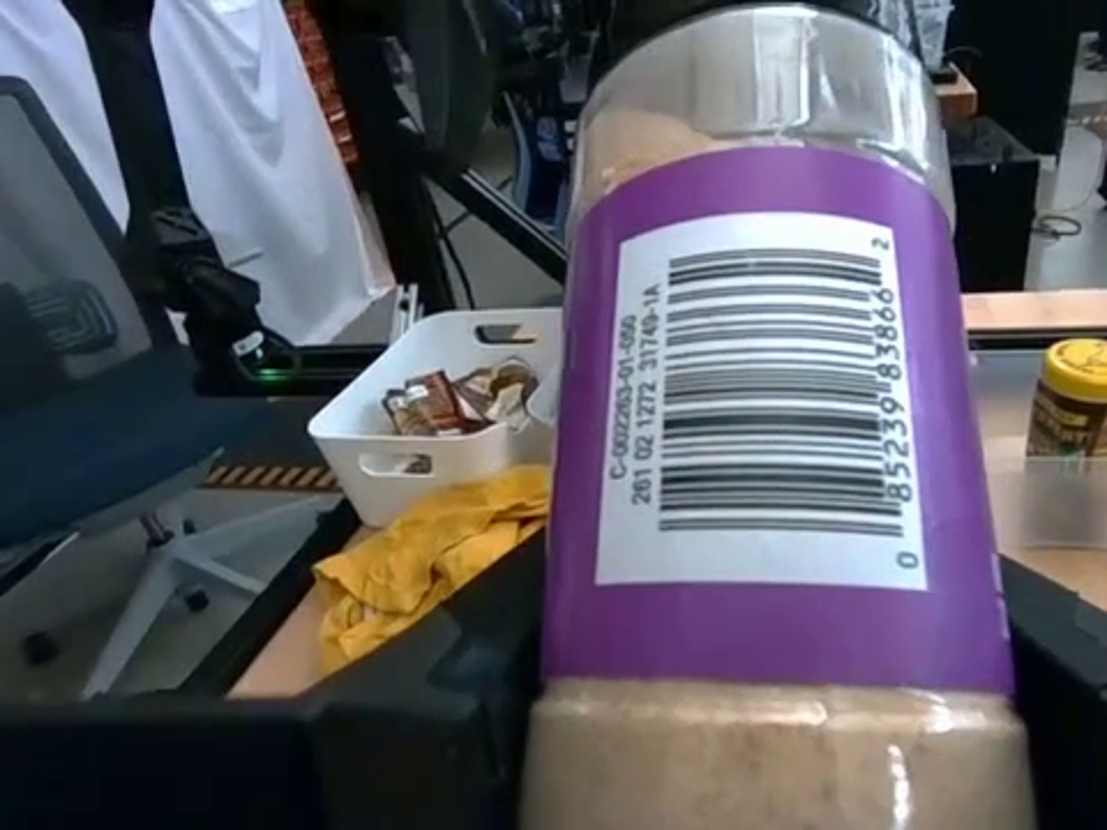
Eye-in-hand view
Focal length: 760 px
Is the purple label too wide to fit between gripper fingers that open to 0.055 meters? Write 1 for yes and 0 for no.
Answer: 0
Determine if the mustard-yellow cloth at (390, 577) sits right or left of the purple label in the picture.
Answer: left
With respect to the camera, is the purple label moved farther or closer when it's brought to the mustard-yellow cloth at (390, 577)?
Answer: farther
